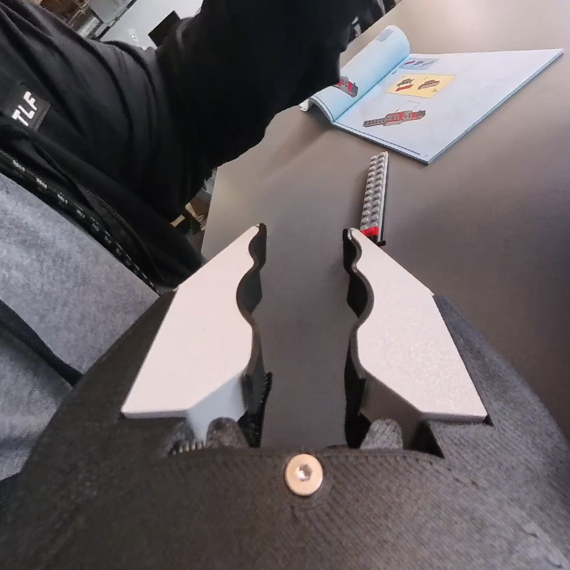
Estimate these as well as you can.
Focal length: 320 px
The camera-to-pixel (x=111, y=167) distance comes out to 28.1 cm.
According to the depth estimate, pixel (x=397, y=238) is 21.1 cm from the camera.
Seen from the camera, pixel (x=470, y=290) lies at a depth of 15.9 cm.
